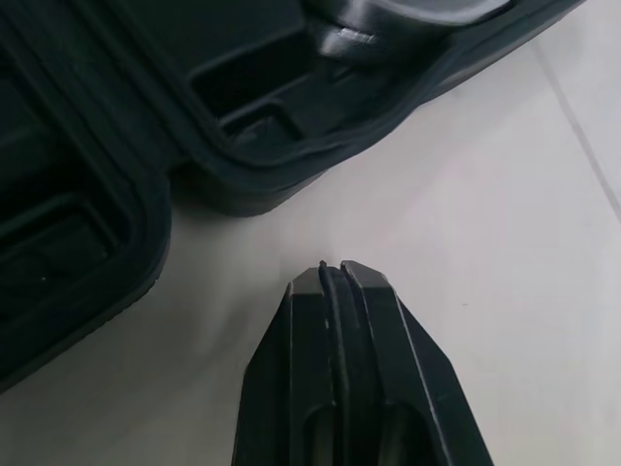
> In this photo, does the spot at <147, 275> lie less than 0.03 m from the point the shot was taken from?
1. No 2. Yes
1
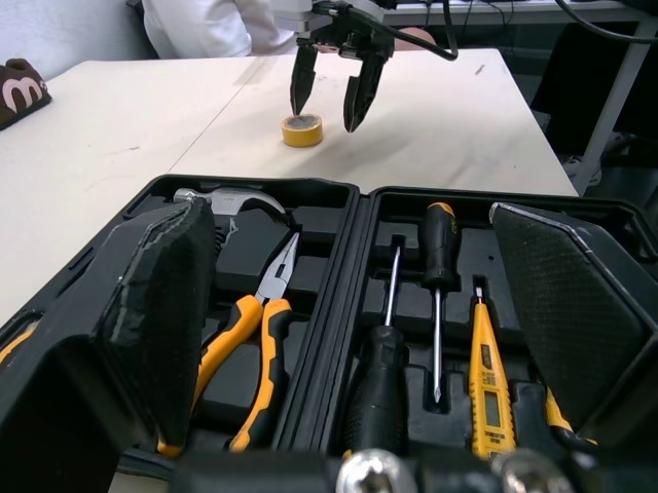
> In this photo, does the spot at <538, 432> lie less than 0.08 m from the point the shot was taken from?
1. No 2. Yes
1
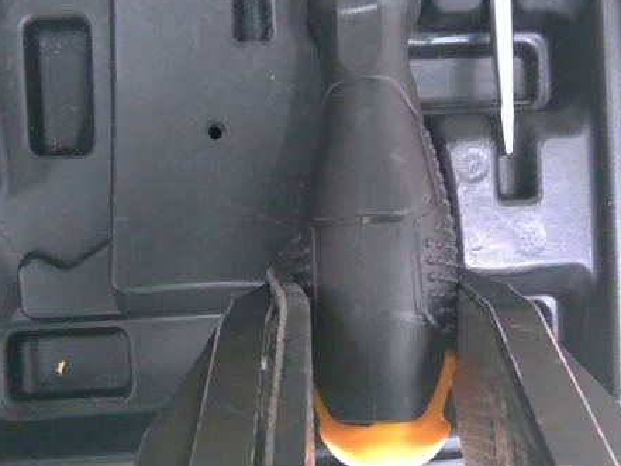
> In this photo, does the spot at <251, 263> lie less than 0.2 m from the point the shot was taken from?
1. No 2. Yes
2
